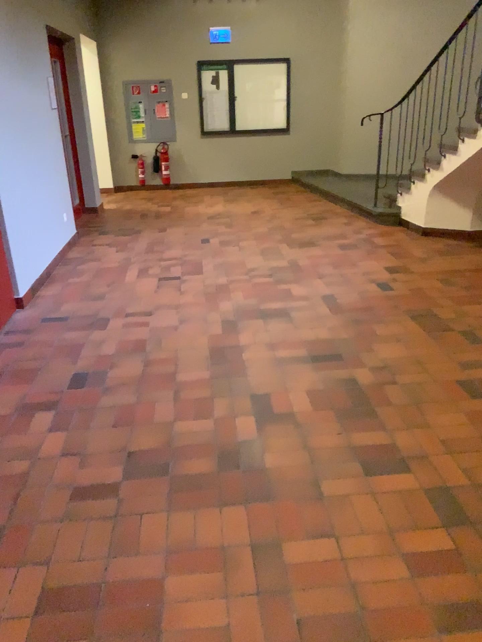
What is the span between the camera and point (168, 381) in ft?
9.94

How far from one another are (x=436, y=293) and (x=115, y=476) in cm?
294

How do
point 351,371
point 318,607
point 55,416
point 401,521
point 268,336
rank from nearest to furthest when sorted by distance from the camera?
point 318,607
point 401,521
point 55,416
point 351,371
point 268,336

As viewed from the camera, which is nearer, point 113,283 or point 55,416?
point 55,416

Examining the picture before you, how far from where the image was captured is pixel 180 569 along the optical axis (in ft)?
5.94

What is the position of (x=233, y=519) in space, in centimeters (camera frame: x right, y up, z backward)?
(-2, -78, -202)

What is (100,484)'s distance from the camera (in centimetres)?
223

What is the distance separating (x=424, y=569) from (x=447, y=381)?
1.34 meters

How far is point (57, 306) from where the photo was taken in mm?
4141

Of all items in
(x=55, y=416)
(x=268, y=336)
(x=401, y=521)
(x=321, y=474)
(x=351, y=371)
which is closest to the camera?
(x=401, y=521)

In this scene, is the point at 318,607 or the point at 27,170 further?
the point at 27,170

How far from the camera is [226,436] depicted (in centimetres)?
252

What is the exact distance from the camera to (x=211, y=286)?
14.7ft

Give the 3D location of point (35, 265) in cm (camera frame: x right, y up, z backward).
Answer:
(-170, 40, -443)

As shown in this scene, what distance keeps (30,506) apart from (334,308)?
98.9 inches

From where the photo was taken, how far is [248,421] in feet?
8.65

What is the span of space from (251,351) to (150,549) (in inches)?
63.4

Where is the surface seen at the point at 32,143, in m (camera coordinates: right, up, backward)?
(-1.78, 1.47, -4.58)

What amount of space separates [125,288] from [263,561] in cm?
305

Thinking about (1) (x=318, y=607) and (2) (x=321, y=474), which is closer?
(1) (x=318, y=607)

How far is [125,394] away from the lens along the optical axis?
9.53ft

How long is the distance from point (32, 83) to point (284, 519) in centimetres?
436

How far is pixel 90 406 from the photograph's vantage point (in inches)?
110
